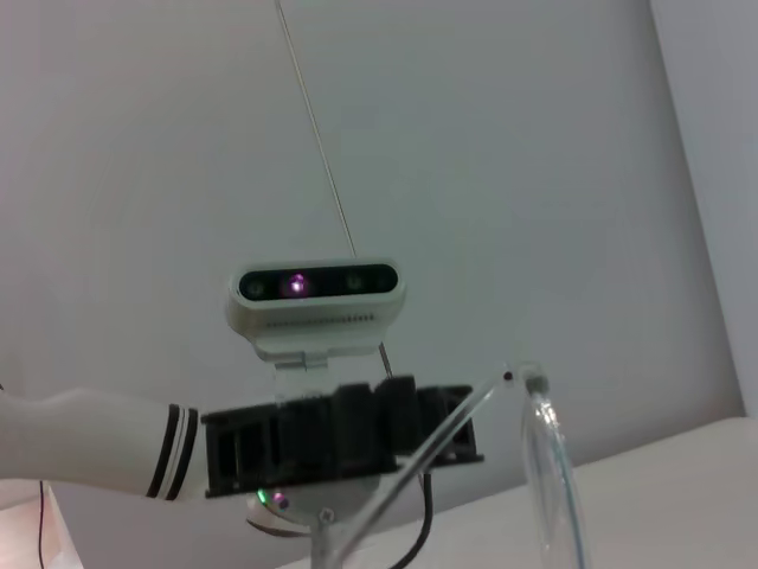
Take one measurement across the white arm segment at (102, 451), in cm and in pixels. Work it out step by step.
Real span ≈ 5.3 cm
Edges: (98, 486), (109, 394)
Apparent span = √((109 - 98)² + (486 - 394)²) = 93 px
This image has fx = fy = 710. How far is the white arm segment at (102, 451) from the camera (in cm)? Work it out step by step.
Distance from the camera = focal length · real span / apparent span = 710 · 5.3 / 93 = 40.5 cm
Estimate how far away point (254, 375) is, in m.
0.755
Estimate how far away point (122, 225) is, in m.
0.718
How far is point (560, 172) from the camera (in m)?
0.777
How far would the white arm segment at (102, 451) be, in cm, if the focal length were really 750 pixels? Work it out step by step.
Distance from the camera = focal length · real span / apparent span = 750 · 5.3 / 93 = 42.7 cm
